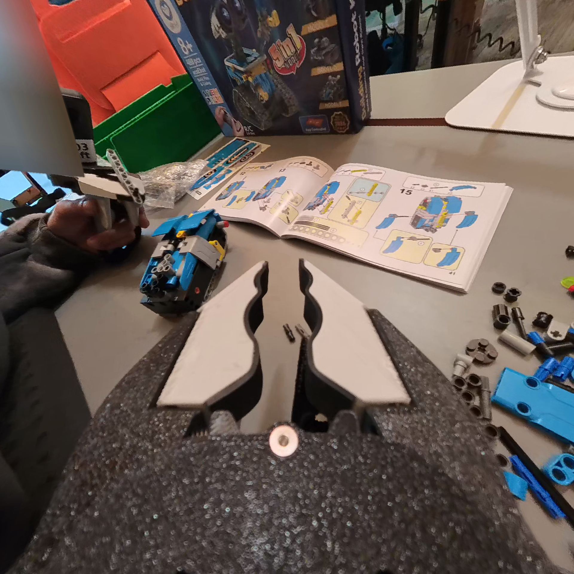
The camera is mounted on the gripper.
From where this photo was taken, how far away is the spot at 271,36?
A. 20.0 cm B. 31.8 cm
B. 31.8 cm

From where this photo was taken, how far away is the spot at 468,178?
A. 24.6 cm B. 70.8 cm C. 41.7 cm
A. 24.6 cm

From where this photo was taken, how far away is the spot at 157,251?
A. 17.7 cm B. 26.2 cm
B. 26.2 cm

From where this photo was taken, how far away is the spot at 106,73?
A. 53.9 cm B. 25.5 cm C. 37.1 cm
A. 53.9 cm

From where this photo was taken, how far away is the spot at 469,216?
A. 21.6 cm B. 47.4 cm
A. 21.6 cm

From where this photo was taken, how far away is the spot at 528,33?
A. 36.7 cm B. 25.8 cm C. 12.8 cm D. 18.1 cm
B. 25.8 cm

